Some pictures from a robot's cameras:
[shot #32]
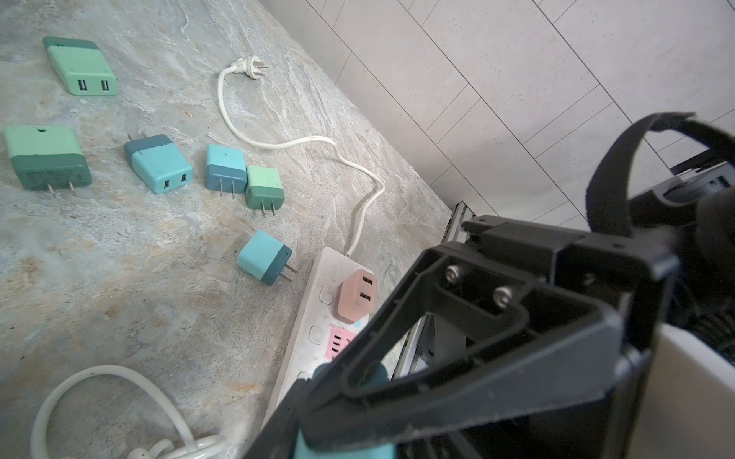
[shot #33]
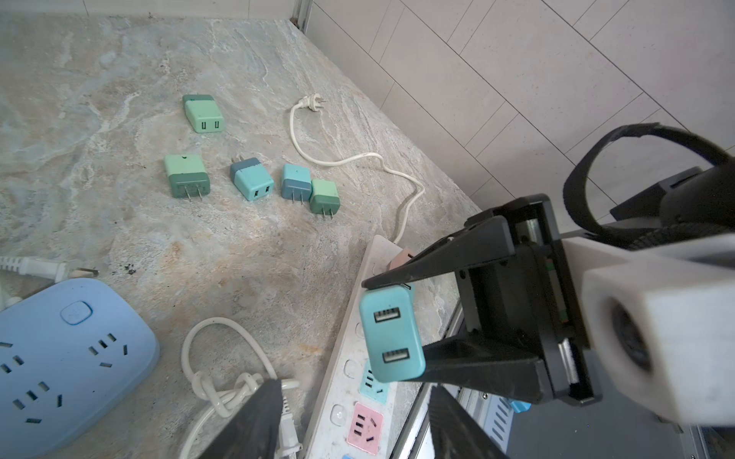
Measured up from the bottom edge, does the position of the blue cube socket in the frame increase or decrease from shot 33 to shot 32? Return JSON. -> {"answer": "decrease"}
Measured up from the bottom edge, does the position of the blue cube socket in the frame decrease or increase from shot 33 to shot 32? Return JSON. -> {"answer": "decrease"}
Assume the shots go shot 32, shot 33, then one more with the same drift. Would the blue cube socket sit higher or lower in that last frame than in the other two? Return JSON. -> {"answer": "higher"}
